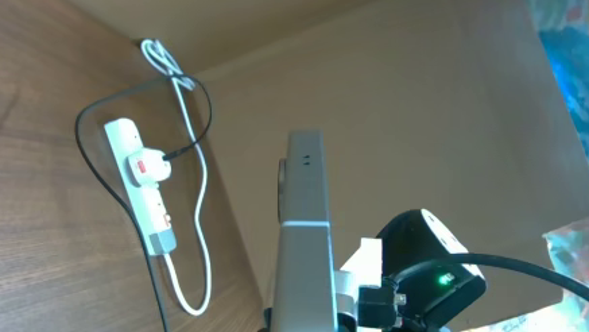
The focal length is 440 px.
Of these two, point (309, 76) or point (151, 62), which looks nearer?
point (151, 62)

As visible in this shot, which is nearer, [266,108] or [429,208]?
[429,208]

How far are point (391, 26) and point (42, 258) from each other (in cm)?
83.3

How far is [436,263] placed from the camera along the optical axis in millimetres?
263

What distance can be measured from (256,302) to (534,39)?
83.0 centimetres

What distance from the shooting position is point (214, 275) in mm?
806

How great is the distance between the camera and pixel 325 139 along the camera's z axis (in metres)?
1.006

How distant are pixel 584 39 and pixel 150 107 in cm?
235.6

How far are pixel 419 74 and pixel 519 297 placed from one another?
536 millimetres

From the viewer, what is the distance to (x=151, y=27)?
0.826m

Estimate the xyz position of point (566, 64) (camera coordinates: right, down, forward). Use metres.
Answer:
(1.423, -0.530, 2.279)

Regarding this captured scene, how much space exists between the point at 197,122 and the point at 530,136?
729mm

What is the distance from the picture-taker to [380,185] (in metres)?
0.978

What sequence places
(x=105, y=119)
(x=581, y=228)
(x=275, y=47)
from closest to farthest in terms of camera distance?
(x=105, y=119)
(x=275, y=47)
(x=581, y=228)

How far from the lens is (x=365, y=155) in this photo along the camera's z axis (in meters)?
0.987

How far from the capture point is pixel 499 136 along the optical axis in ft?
3.077

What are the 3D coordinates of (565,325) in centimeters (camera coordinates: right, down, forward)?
(146.6, 86.3, 226.5)

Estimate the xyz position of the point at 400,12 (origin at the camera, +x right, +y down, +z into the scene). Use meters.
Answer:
(0.237, -0.338, 0.988)

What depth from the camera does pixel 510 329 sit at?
2.312 m

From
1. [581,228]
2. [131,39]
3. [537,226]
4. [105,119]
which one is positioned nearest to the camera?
[105,119]

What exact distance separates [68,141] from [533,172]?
0.877 meters

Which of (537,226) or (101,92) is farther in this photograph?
(537,226)

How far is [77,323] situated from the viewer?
441 millimetres
